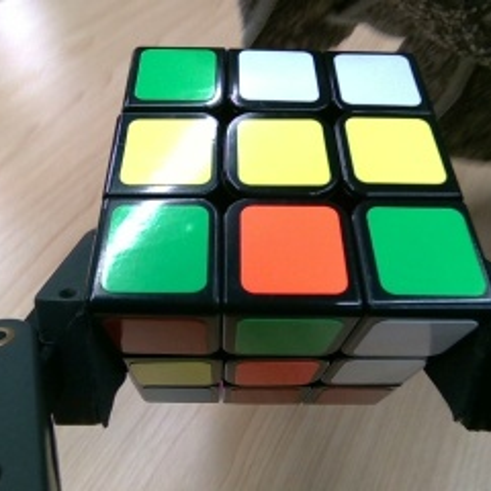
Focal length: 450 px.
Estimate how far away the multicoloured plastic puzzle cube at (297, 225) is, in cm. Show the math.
Actual span ≈ 5.1 cm
Endpoints: (99, 225), (471, 225)
Span in the image = 471 − 99 = 372 px
Distance from the camera = focal length × actual span / span in the image = 450 × 5.1 / 372 = 6.2 cm
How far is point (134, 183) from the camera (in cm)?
6.4
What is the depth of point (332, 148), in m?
0.07
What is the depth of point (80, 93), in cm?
34.2
